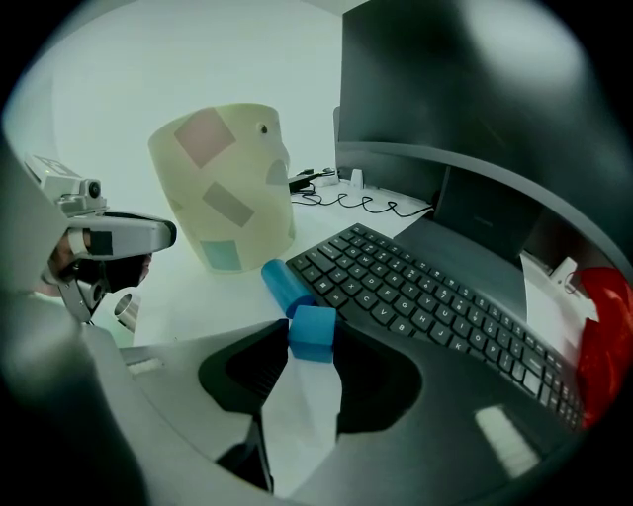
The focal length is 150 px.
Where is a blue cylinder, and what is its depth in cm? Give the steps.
Pixel: (287, 289)
Opposite edges: (273, 294), (296, 278)
Span in pixels = sqrt((296 - 273)^2 + (294 - 278)^2) = 28 px
Real span ≈ 2.6 cm
Depth = focal length * real span / span in pixels = 150 * 2.6 / 28 = 13.9 cm
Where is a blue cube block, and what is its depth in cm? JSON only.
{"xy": [311, 336], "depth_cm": 9.5}
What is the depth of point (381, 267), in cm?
14.9
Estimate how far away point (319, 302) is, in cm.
12.9
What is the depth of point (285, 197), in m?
0.193
